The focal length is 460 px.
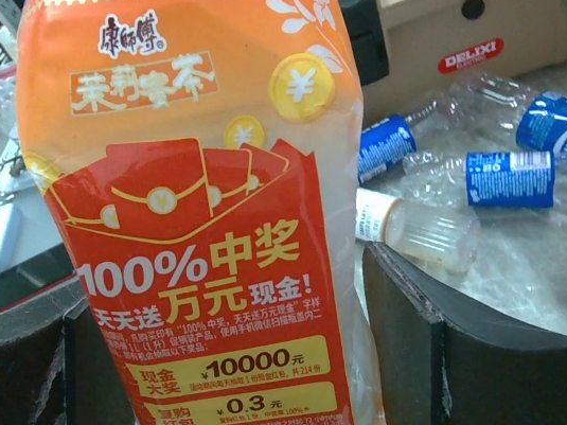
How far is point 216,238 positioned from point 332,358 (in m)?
0.04

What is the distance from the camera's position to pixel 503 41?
1.728 feet

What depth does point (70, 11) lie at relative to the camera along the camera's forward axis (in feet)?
0.23

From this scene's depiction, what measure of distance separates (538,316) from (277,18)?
406 millimetres

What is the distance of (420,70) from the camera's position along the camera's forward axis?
534 mm

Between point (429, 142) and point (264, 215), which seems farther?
point (429, 142)

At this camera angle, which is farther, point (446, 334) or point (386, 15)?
point (386, 15)

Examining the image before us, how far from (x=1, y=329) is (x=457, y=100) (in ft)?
1.74

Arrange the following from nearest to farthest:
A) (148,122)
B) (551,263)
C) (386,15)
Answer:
1. (148,122)
2. (551,263)
3. (386,15)

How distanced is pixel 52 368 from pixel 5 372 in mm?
13

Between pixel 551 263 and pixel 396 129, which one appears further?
pixel 396 129

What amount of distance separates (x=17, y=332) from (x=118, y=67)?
46 millimetres

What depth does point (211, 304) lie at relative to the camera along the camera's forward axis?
0.281 feet

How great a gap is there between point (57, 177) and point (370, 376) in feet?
0.27

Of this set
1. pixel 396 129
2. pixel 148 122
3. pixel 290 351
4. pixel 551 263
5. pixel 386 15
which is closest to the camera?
pixel 148 122

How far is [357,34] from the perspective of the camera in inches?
18.56

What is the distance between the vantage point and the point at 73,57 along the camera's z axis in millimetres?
70

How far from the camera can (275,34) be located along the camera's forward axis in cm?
7.2

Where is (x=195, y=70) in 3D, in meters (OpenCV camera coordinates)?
(-0.014, -0.022, 0.071)

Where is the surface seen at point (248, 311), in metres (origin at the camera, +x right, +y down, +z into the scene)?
(-0.007, 0.018, 0.087)

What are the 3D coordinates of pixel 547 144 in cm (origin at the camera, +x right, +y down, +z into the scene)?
(26.5, -6.8, 45.6)

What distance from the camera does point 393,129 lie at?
0.52m

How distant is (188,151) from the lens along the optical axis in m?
0.07
